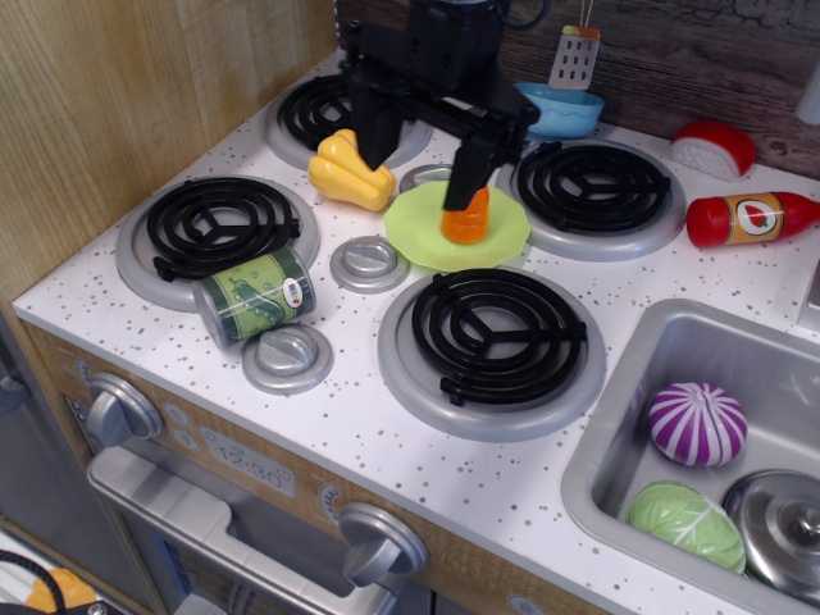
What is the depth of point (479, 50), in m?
0.347
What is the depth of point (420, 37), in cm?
33.5
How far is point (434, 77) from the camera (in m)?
0.344
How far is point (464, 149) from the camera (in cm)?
35.8
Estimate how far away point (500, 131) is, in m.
0.352
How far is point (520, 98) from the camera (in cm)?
34.9
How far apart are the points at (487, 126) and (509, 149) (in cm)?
1.4
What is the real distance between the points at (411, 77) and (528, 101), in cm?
5.3
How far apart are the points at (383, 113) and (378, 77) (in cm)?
2.2
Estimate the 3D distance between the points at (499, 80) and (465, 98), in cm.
2.2
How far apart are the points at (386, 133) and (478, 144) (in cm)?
7.1
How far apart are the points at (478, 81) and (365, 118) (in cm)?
6.0
